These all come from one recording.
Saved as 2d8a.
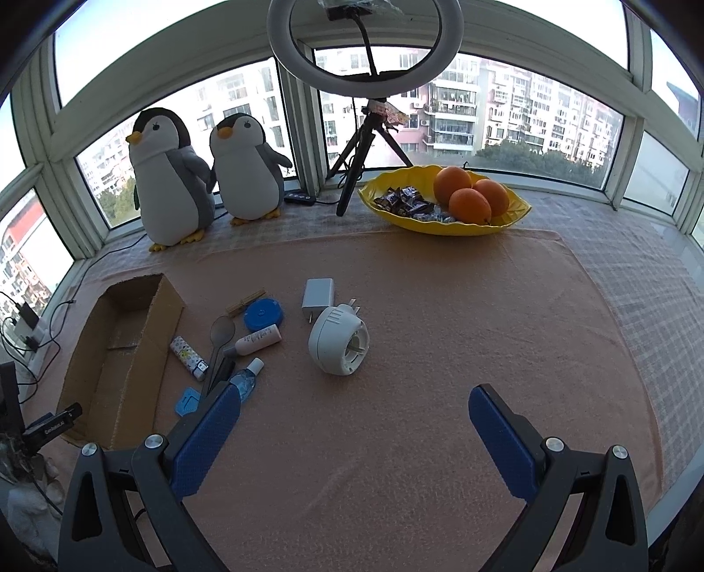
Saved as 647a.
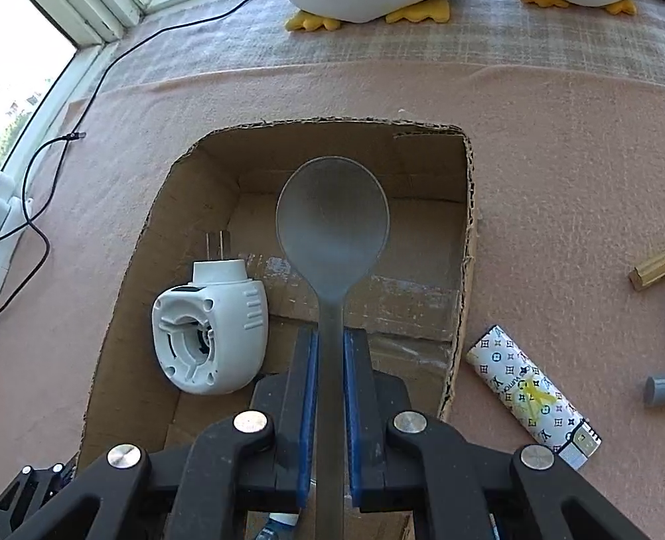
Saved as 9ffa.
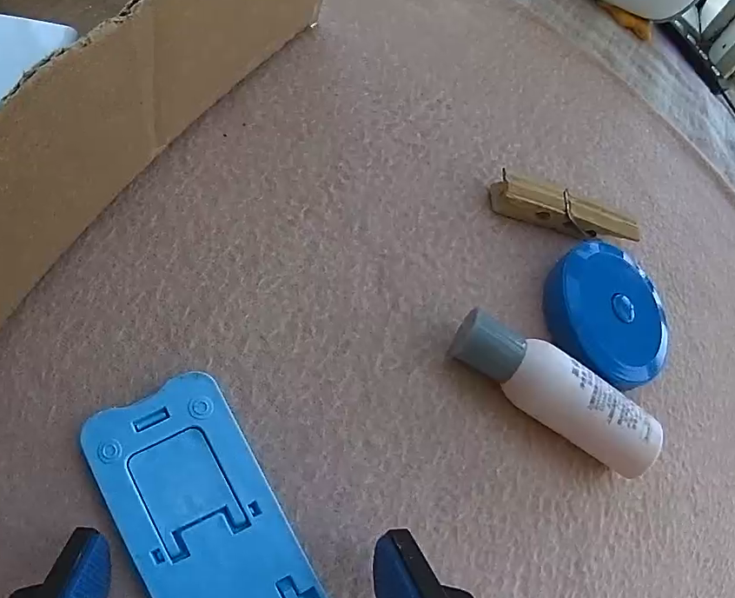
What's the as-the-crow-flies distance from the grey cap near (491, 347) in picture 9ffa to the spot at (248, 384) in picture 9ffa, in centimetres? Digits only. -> 6.4
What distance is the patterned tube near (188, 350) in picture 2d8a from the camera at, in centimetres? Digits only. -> 29.6
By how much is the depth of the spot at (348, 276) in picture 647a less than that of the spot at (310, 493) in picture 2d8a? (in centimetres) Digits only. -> 7.0
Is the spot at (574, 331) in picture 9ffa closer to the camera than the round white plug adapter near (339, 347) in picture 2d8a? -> Yes
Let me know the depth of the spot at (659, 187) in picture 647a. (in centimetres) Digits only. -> 17.8
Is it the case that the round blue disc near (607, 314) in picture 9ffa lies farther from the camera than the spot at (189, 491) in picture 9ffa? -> Yes
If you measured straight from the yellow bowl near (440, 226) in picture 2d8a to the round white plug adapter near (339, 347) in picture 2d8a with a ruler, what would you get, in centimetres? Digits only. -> 22.7
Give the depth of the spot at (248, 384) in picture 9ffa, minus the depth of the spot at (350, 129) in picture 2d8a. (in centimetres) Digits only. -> -33.5
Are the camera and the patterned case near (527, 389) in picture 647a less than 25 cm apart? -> Yes
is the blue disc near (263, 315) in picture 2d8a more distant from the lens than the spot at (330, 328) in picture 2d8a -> Yes
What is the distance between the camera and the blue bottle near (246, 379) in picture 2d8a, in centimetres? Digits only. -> 26.6
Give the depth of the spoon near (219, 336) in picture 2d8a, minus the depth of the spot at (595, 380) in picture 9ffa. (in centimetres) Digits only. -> 17.0
